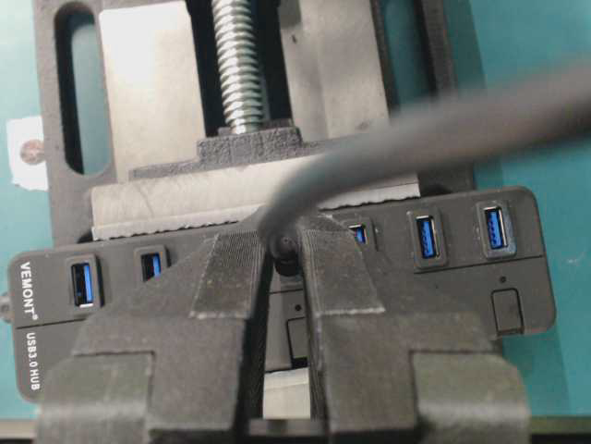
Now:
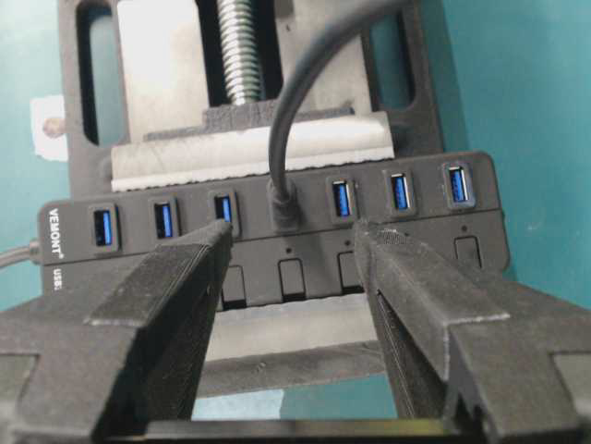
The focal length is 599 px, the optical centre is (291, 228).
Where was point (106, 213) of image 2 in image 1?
[86, 266]
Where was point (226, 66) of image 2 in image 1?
[224, 87]
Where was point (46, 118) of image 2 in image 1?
[24, 142]
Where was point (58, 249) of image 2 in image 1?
[31, 309]
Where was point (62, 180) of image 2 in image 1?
[43, 212]
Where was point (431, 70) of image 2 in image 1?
[457, 82]
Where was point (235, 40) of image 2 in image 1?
[233, 57]
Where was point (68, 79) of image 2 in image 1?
[47, 98]
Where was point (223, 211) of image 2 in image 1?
hidden
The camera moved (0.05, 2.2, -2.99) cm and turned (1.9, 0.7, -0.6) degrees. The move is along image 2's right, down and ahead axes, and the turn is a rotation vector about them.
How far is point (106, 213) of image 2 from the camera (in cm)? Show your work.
Match in image 1: (86, 266)
Lens distortion: small
Without the rotation = (86, 266) rotated by (-1.9, -0.7, 0.6) degrees = (77, 284)
Disparity in y = 284 - 213 = 71 px
Pixels from centre = 284 - 228 = 56 px
Depth = (focal length * move down - pixels from centre * move ahead) / disparity = (599 * 2.2 - 56 * (-2.99)) / 71 = (1317.8 - (-167.44)) / 71 = 1485.24 / 71 = 20.9 cm
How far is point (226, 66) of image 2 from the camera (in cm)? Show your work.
Match in image 1: (224, 87)
Lens distortion: small
Without the rotation = (224, 87) rotated by (-1.9, -0.7, 0.6) degrees = (218, 107)
Disparity in y = 107 - 66 = 41 px
Pixels from centre = 107 - 228 = -121 px
Depth = (focal length * move down - pixels from centre * move ahead) / disparity = (599 * 2.2 - (-121) * (-2.99)) / 41 = (1317.8 - 361.79) / 41 = 956.01 / 41 = 23.3 cm
